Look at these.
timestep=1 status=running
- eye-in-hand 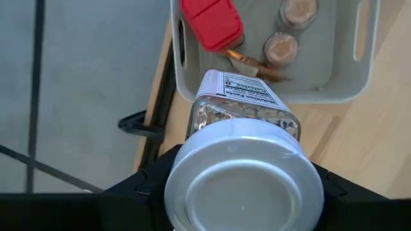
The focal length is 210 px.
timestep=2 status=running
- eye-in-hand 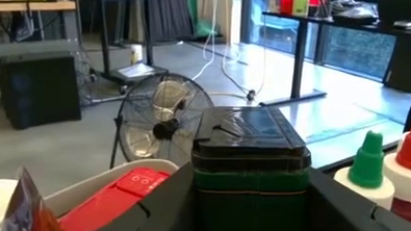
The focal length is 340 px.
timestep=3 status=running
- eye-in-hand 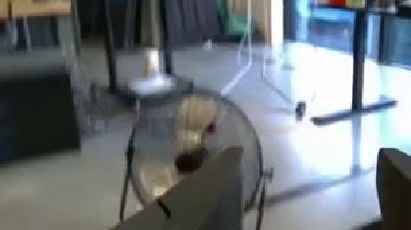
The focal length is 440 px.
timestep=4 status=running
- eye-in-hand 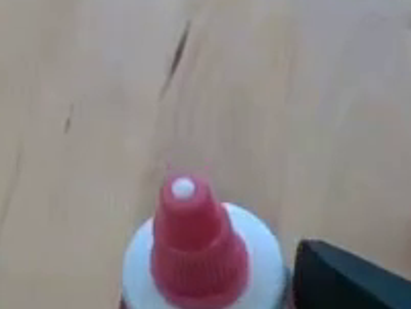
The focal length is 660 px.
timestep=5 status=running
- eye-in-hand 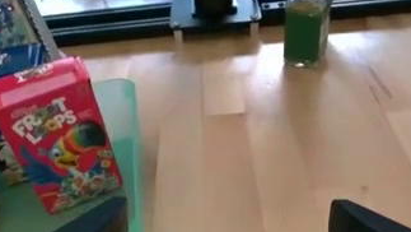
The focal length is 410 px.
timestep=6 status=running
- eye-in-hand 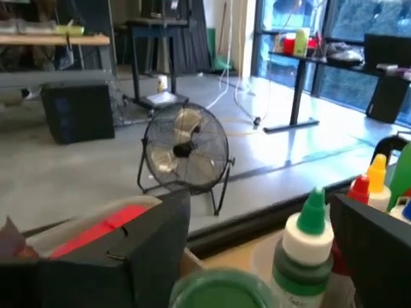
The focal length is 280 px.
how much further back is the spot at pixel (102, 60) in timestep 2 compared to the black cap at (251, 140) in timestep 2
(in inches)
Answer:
124.1 inches
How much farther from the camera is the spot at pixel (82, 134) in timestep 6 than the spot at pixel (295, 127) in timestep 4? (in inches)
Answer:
87.8 inches
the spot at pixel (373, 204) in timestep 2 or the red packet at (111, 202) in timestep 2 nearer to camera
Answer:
The spot at pixel (373, 204) in timestep 2
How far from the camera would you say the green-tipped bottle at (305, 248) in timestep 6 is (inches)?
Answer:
5.5 inches
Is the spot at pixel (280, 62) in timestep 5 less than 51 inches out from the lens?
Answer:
Yes
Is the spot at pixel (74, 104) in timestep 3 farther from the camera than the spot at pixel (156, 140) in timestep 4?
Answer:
Yes
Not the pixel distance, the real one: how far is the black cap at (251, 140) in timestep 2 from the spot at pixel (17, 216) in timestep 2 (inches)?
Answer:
2.8 inches
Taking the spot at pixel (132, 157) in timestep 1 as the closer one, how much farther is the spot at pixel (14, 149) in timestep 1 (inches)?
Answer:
8.7 inches
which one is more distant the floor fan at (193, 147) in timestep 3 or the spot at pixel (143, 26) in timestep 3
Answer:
The spot at pixel (143, 26) in timestep 3
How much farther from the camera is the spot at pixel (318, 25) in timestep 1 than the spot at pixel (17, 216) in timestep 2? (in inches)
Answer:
6.4 inches
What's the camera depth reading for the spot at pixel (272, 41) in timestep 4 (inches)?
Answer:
10.5 inches
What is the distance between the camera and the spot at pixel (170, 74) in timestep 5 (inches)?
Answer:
20.8 inches
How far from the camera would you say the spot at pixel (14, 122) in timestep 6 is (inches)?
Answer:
114.0 inches
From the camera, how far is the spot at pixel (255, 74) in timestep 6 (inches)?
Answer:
193.4 inches
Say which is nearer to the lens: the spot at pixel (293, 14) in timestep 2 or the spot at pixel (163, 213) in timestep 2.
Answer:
The spot at pixel (163, 213) in timestep 2
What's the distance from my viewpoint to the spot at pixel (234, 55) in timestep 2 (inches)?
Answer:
177.2 inches
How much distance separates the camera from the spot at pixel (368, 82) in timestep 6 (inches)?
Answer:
127.0 inches
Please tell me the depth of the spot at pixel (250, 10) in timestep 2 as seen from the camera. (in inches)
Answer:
190.7 inches
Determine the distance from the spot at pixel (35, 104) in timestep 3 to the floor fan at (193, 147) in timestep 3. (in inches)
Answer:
47.4 inches
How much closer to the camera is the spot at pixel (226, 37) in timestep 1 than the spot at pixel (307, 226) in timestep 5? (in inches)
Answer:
4.9 inches
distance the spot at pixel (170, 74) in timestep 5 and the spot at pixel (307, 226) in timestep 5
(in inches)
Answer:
10.7 inches
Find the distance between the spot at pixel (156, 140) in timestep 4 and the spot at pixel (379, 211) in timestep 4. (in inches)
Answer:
3.1 inches
